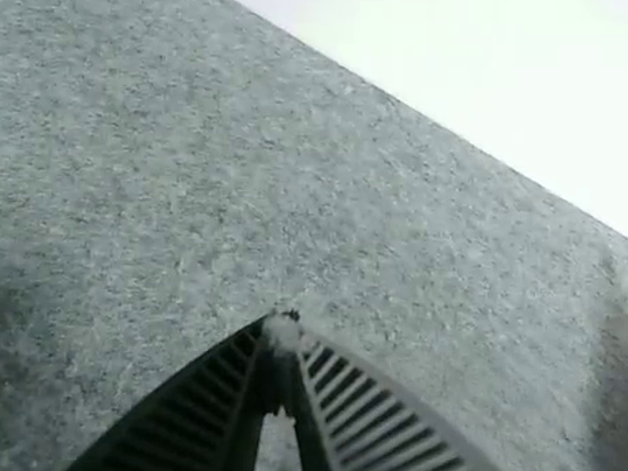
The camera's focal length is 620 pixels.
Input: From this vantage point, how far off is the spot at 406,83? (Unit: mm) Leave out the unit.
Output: 446
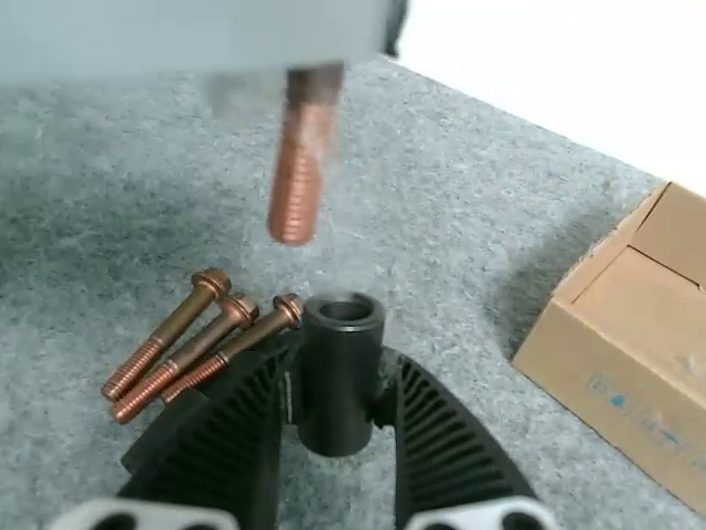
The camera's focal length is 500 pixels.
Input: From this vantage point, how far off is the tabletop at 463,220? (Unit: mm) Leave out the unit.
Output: 331
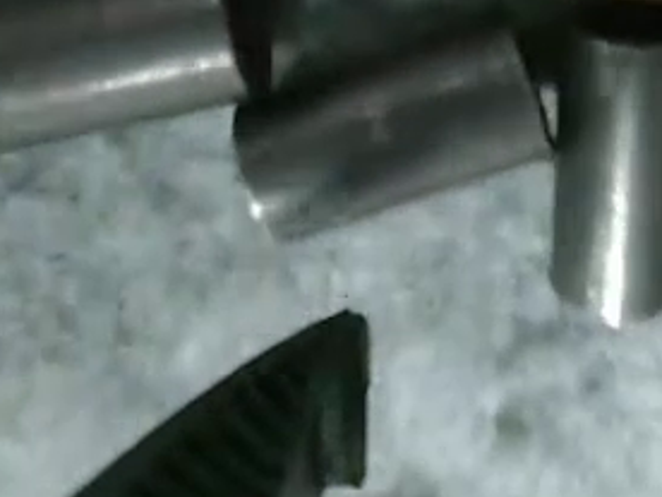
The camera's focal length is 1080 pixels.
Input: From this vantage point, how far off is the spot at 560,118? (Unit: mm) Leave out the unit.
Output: 129
